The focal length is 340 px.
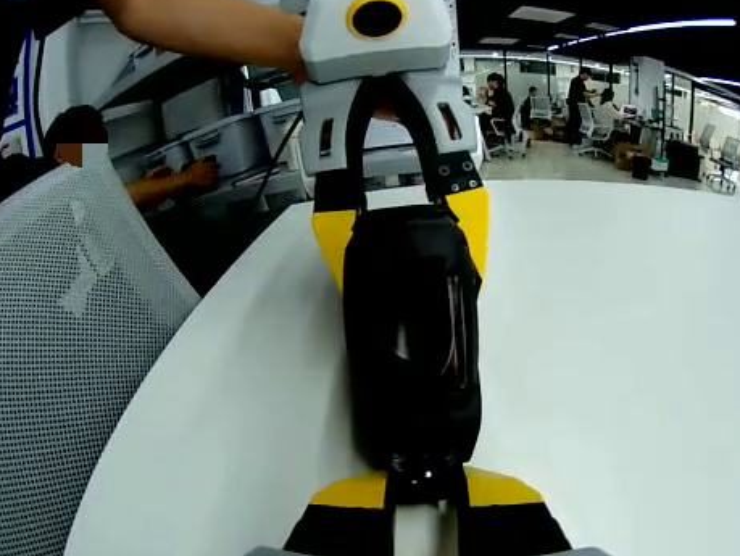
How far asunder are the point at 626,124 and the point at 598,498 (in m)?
5.248

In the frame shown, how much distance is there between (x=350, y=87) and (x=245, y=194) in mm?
955

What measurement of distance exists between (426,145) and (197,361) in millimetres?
201

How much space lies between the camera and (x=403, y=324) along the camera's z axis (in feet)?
0.341

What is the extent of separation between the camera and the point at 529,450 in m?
0.117

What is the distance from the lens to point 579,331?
17.2cm

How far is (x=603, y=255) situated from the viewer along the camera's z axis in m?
0.243

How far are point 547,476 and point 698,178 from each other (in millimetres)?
5484

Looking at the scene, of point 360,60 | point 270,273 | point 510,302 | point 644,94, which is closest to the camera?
point 360,60

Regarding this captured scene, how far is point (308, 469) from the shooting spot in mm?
131

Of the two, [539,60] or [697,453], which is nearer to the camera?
[697,453]

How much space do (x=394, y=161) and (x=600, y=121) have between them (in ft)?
14.727

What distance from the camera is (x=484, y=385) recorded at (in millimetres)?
154

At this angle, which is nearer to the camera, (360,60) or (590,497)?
(590,497)

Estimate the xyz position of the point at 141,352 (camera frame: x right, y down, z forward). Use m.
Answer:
(-0.200, 0.056, 0.240)

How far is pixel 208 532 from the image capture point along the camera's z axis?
0.105m

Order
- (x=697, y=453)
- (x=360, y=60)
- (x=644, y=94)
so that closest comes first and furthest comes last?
1. (x=697, y=453)
2. (x=360, y=60)
3. (x=644, y=94)

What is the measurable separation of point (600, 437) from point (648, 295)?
0.458ft

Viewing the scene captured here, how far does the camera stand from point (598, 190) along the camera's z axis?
40.6 centimetres

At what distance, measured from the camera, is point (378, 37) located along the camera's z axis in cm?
14.0

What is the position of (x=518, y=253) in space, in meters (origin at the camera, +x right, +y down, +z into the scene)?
(0.123, -0.022, 0.266)

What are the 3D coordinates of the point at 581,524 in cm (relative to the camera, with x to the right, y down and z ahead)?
(7.3, 8.9, 8.1)

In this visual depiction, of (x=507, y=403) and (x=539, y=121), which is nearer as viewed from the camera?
(x=507, y=403)
